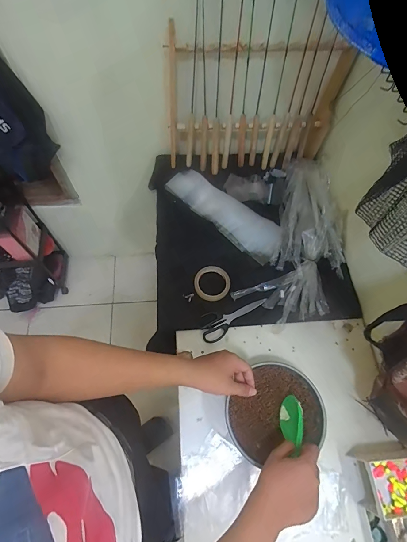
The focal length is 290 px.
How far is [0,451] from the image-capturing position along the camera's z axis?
0.21 m

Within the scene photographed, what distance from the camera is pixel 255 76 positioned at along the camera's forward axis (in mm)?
772

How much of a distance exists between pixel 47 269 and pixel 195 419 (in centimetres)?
104.0

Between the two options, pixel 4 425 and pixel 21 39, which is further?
pixel 21 39

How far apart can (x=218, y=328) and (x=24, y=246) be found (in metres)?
0.85

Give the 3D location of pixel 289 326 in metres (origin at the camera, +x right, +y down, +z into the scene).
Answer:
(0.221, 0.142, 0.755)

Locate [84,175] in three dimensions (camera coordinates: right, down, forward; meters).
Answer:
(-0.471, -0.379, 1.158)

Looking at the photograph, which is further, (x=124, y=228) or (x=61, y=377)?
(x=124, y=228)

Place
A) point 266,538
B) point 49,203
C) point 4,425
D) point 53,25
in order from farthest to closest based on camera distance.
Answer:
point 49,203, point 53,25, point 266,538, point 4,425

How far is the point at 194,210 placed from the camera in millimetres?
883

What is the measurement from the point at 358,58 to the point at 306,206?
38.7 centimetres

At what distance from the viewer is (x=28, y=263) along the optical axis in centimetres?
127.0

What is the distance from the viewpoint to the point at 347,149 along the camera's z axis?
36.50 inches

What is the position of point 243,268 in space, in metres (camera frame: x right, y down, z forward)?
(0.112, -0.008, 0.808)

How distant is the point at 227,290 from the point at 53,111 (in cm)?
73.3

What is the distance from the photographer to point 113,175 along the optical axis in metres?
1.19

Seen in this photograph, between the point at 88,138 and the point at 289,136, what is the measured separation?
0.67 meters

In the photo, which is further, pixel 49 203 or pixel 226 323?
pixel 49 203

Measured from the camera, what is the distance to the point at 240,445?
56.6 centimetres

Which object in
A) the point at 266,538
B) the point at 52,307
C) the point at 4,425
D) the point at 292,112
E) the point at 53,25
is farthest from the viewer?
the point at 52,307

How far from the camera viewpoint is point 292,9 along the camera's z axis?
663 millimetres

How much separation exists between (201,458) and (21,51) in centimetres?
96.6

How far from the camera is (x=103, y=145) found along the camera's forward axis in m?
1.05
